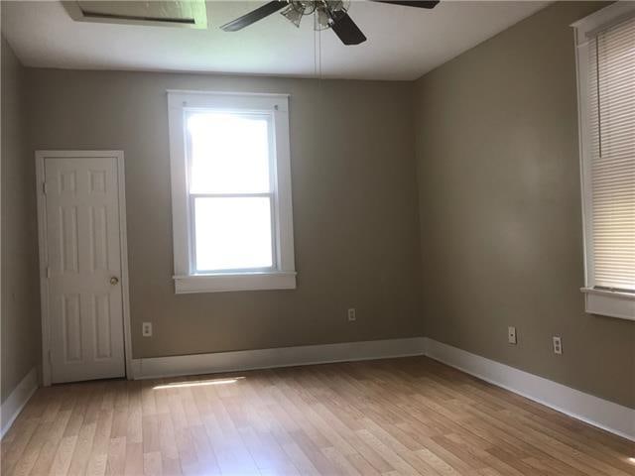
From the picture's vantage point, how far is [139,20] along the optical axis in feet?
12.1

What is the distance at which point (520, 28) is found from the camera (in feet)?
13.0

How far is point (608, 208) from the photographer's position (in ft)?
10.7

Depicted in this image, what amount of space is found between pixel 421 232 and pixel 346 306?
1.06 m

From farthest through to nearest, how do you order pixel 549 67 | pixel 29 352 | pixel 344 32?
pixel 29 352 > pixel 549 67 > pixel 344 32

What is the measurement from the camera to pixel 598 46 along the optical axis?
3.30 m

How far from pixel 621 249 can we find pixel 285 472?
2.26 metres

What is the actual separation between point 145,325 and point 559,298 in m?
3.37

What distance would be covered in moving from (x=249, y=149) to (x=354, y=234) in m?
1.30

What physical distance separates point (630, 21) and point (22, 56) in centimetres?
428

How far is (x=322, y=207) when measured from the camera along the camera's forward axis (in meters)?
5.36

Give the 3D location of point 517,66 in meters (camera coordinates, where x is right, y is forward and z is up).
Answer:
(1.44, 4.01, 1.23)

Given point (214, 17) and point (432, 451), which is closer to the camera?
point (432, 451)

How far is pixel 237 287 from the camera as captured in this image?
201 inches

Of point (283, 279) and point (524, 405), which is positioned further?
point (283, 279)

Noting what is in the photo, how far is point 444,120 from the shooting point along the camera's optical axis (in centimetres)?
504

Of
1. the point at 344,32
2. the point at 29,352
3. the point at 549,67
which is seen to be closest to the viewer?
the point at 344,32

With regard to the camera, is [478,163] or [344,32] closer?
[344,32]

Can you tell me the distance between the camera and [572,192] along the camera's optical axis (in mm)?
3547

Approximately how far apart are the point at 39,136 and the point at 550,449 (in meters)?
4.48

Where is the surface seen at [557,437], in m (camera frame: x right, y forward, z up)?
(1.38, 3.20, -1.15)

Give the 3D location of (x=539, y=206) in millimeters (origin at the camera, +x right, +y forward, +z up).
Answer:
(1537, 3861, 217)

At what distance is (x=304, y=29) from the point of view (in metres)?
4.01
